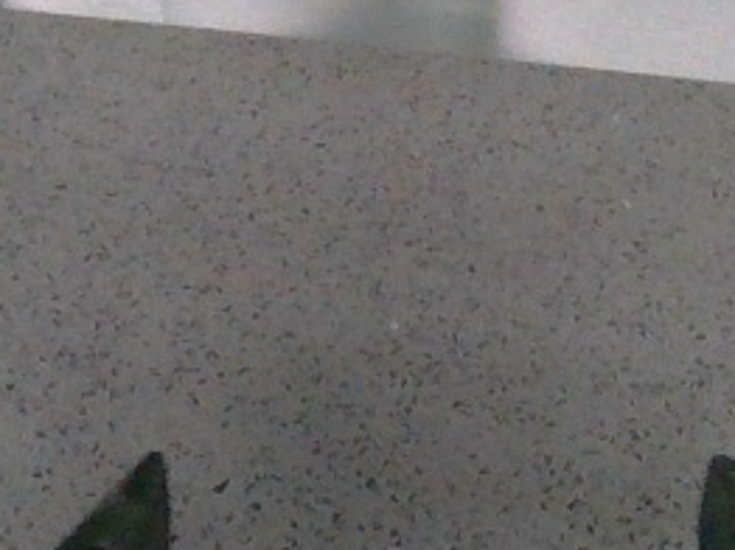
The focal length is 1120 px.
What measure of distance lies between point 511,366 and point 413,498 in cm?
4.7

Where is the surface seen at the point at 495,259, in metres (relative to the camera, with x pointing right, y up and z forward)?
(0.037, 0.005, 0.328)

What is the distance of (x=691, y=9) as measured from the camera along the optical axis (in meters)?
0.351

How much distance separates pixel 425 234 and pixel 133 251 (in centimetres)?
8.7

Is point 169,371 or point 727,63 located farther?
point 727,63

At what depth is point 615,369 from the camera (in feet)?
1.002

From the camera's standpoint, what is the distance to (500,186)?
345 mm

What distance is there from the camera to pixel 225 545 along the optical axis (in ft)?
0.907

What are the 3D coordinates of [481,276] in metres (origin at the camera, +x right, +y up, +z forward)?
(0.032, 0.000, 0.325)

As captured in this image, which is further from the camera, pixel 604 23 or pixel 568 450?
pixel 604 23

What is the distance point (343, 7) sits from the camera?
1.300ft

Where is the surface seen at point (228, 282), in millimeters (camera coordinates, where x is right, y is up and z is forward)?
(-41, -2, 325)

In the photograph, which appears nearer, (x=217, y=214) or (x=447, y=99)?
(x=217, y=214)

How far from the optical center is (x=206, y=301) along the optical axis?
12.62 inches

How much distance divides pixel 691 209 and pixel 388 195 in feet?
0.298

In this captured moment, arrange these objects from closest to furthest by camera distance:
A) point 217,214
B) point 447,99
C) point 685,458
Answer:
point 685,458 → point 217,214 → point 447,99

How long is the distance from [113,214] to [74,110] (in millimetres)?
50

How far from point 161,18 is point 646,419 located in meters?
0.219

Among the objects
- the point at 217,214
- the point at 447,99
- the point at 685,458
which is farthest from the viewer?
the point at 447,99

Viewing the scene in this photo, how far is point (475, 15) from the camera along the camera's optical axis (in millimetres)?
394

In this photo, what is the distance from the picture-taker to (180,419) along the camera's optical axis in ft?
0.977

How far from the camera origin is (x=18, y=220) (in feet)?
1.117
